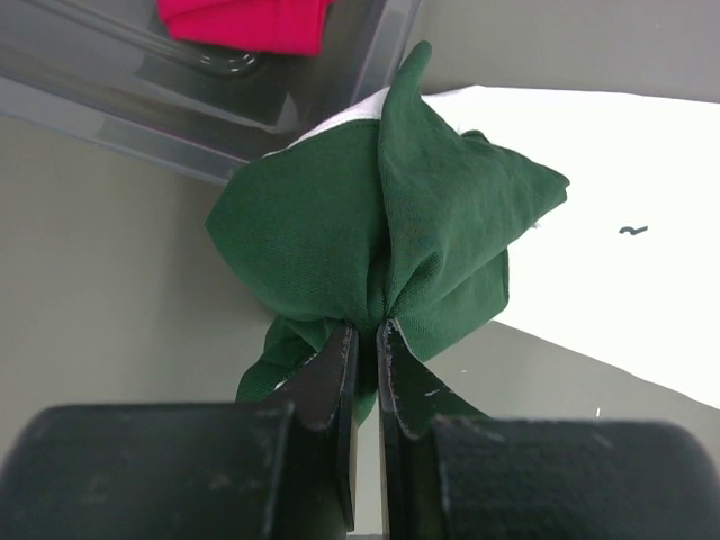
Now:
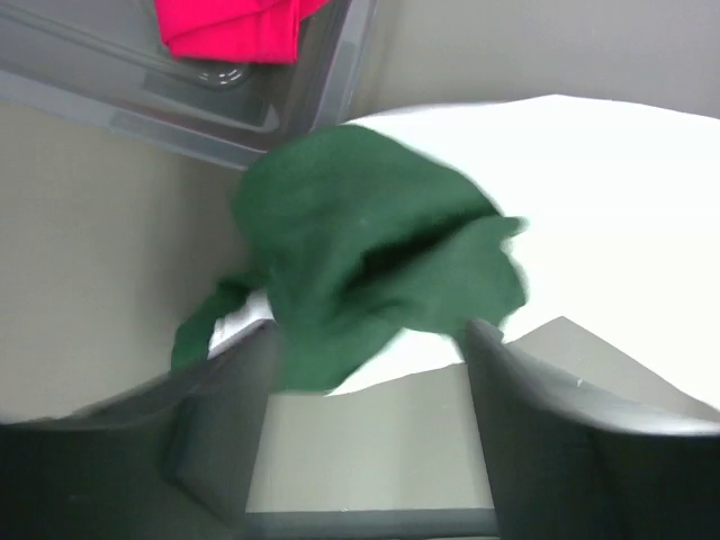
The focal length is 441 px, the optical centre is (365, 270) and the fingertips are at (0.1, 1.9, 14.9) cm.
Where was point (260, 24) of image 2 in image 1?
[279, 7]
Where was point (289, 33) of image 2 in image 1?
[314, 20]
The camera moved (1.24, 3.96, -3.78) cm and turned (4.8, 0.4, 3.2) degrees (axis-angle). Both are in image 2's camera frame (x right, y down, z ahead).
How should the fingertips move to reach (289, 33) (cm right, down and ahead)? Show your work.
Same point in image 1: (314, 20)
Lens distortion: small
With the camera's turn undone = (314, 20) rotated by (-4.8, -0.4, -3.2) degrees = (301, 70)
Parallax in y = 70 - 33 = 37 px
Pixels from centre = 70 - 270 = -200 px
Depth = (focal length · move down - pixels from centre · move ahead) / parallax = (441 · 3.96 - (-200) · (-3.78)) / 37 = (1746.36 - 756) / 37 = 990.36 / 37 = 26.8 cm
Right of the camera ≈ -4.7 cm
Down from the camera ≈ -14.6 cm
From the fingertips = (right, down, depth) - fingertips = (-4.7, -14.6, 26.8) - (0.1, 1.9, 14.9) = (-4.8, -16.5, 11.9) cm
Between the fingers? no
